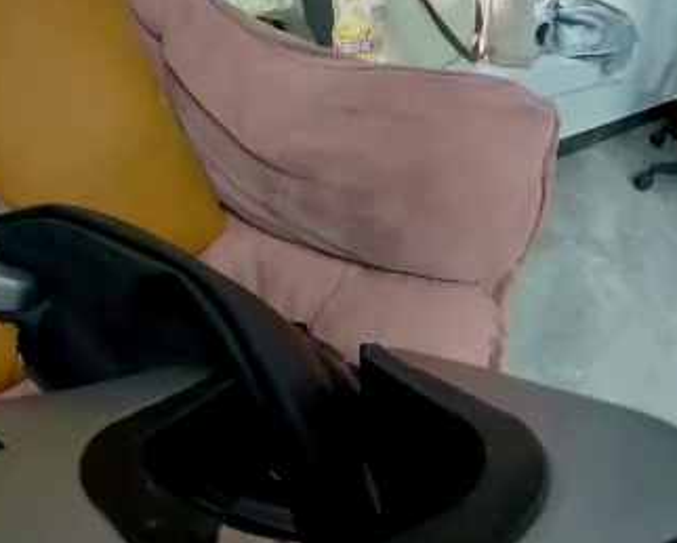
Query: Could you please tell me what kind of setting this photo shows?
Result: An indoor room with a sofa.
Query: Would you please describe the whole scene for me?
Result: A pink upholstered sofa fills the middle of the view, with a mustard-yellow cushion on the left and a dark piece of fabric in front, by the gripper's grey and black parts. Behind the sofa, a white surface holds various items, including a yellow and white package and some crumpled greyish-blue cloth. On the right there is a grey floor, with part of a wheeled chair base at the edge.
Query: What's the length of the vector from the seat @ 350,161 to the surface at 295,209? Roughly is fine.
Result: My estimate is 8 cm.
